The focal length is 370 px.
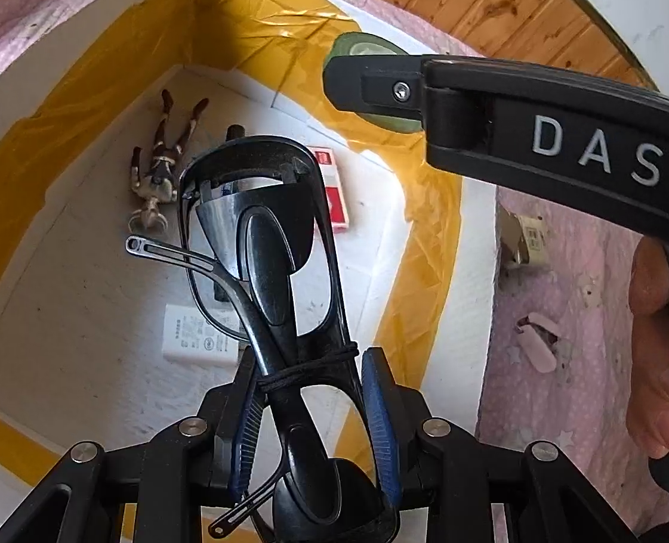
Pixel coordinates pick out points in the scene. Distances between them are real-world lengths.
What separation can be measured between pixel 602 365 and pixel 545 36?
535 millimetres

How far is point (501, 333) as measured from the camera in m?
0.309

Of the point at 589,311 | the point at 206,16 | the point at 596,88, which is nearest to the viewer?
the point at 596,88

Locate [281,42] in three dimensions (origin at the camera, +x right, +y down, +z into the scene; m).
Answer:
(-0.037, -0.167, 0.230)

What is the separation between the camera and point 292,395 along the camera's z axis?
0.102m

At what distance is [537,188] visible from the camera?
0.161 ft

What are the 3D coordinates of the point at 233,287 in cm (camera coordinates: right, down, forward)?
(-2.9, 0.5, 10.5)

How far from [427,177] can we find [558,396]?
26.6 centimetres

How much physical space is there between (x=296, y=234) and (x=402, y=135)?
0.678 ft

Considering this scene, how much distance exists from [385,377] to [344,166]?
0.227m

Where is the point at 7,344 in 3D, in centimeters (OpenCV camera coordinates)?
(-18.9, 4.5, 14.8)

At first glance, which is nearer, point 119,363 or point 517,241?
point 119,363

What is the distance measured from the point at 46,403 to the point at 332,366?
0.170 meters

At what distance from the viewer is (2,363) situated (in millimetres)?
143

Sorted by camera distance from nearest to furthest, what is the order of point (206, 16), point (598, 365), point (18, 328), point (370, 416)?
1. point (370, 416)
2. point (18, 328)
3. point (206, 16)
4. point (598, 365)

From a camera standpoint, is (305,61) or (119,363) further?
(305,61)

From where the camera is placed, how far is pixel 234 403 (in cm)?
8.7

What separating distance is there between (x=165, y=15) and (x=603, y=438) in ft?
1.985

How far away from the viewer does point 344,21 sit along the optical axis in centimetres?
20.7

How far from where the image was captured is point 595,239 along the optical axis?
18.10 inches

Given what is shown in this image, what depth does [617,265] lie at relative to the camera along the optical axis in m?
0.494

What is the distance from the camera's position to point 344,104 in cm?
11.0
